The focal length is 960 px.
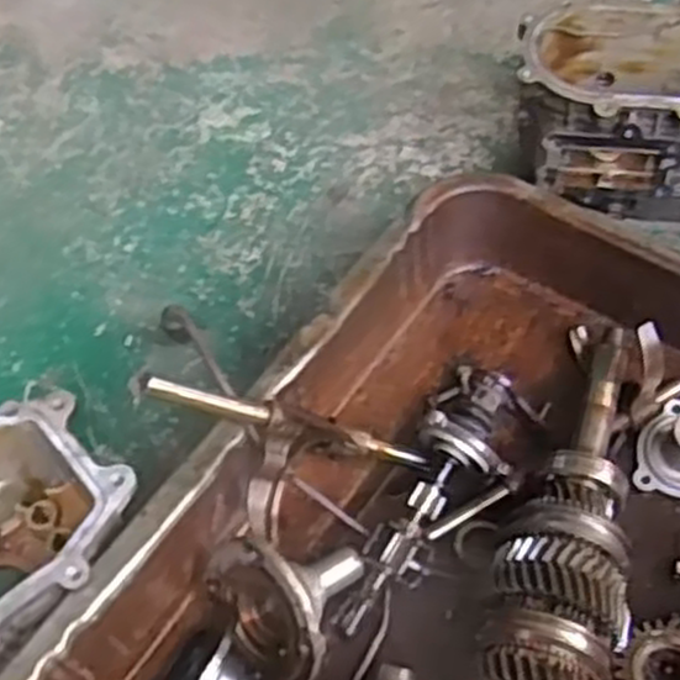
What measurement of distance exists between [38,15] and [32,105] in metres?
0.154

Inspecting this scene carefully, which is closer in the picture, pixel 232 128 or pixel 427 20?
pixel 232 128

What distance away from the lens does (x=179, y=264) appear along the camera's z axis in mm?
929

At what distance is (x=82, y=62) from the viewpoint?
109.7 cm

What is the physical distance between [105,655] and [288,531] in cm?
16.3

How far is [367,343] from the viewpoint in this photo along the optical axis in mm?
817

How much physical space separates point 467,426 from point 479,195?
20.6cm

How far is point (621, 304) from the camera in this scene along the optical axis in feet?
2.619

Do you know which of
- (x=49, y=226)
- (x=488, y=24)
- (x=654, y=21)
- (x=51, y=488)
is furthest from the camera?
(x=488, y=24)

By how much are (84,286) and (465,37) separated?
1.725ft

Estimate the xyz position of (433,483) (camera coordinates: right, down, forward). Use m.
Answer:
(0.071, 0.109, 0.725)

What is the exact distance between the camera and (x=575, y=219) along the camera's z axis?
803 mm

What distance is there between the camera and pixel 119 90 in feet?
3.498

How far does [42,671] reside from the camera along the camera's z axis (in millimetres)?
618

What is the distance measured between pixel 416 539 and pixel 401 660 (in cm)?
8.7

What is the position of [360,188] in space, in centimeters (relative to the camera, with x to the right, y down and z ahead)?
(2.2, -15.3, 97.2)

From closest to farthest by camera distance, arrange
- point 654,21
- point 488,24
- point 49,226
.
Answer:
point 654,21, point 49,226, point 488,24

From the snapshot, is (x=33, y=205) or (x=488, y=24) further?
(x=488, y=24)

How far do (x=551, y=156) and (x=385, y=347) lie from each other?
0.749 feet

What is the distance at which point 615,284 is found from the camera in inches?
31.39

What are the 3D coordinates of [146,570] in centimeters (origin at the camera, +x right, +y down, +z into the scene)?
(-13.7, 16.4, 68.9)

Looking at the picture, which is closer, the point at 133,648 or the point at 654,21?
the point at 133,648

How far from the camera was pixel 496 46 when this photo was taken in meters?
1.088
